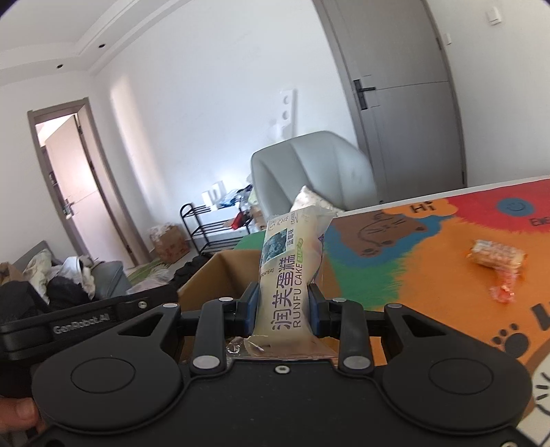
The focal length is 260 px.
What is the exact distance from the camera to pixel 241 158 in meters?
2.071

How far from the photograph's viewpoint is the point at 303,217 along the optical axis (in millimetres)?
162

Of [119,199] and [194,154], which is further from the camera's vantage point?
[119,199]

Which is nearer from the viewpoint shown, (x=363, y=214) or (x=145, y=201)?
(x=363, y=214)

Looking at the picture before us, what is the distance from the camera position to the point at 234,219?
211.4cm

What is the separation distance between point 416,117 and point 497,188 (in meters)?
1.457

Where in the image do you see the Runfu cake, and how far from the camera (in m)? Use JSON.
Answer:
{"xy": [290, 271], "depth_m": 0.131}

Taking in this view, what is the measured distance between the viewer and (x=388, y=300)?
1.006ft

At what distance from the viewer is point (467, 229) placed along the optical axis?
1.216 feet

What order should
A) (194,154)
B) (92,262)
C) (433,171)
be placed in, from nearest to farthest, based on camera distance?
(92,262), (433,171), (194,154)

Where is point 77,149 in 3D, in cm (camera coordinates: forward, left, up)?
(206.4, 226.5, 85.1)

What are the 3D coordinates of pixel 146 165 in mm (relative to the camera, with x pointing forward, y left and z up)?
(2325, 1389, 629)

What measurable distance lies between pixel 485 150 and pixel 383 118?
792 millimetres

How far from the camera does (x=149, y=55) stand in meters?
1.769

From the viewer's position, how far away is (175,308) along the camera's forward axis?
0.087m

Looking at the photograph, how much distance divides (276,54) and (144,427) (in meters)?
2.077

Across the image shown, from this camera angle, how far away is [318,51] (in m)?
1.550

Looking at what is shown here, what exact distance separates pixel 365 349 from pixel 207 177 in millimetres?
2327
